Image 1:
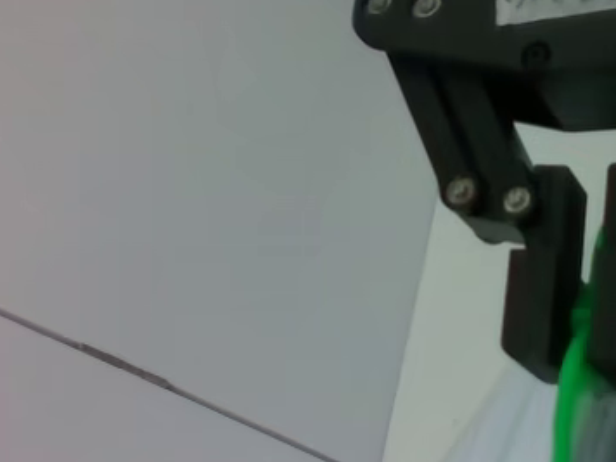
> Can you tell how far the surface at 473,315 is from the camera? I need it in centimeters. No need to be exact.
54
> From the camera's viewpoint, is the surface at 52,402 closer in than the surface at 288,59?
yes
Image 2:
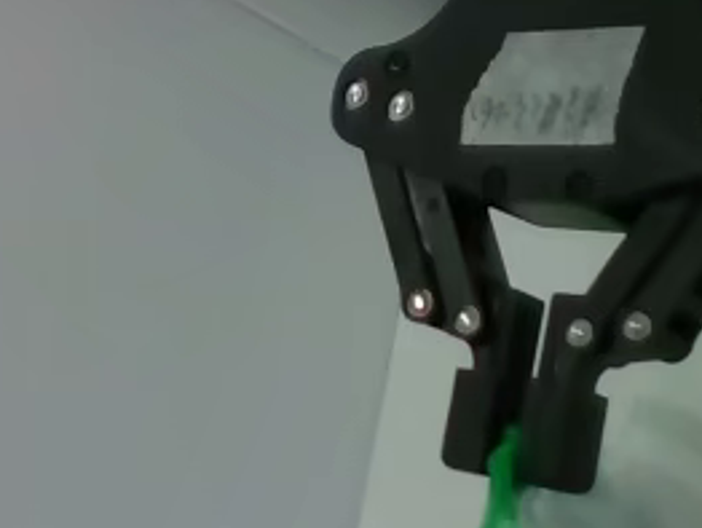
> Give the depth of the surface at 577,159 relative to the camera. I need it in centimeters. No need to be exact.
26
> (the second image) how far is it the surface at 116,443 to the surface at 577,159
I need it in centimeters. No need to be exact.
38
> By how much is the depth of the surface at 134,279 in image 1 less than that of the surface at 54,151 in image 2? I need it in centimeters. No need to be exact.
12
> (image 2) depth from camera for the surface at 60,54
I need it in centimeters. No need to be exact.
71
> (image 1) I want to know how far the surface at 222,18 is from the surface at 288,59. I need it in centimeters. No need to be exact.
5
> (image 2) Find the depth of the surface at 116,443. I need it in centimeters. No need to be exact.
61
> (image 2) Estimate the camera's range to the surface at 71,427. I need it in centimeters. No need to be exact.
60
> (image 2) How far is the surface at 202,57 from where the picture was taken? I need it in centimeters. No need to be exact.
75
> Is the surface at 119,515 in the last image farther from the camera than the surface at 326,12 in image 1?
no
